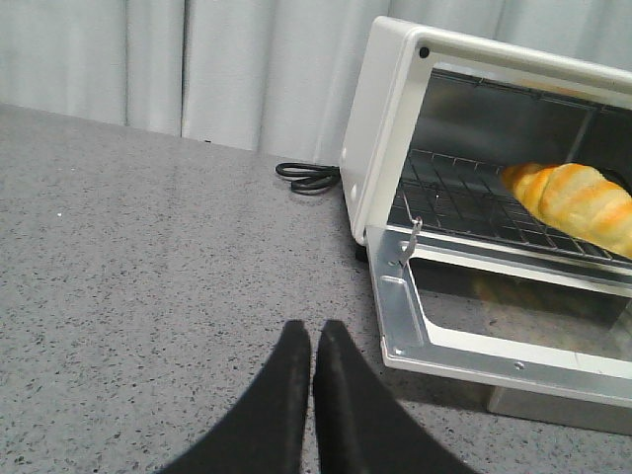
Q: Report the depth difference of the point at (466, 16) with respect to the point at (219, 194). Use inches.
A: 4.4
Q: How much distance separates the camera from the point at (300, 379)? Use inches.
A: 3.3
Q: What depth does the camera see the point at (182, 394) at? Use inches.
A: 10.6
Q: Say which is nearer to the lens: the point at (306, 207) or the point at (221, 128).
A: point at (306, 207)
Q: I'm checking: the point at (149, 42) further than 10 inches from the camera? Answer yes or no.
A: yes
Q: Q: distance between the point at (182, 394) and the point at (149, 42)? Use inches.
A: 19.1
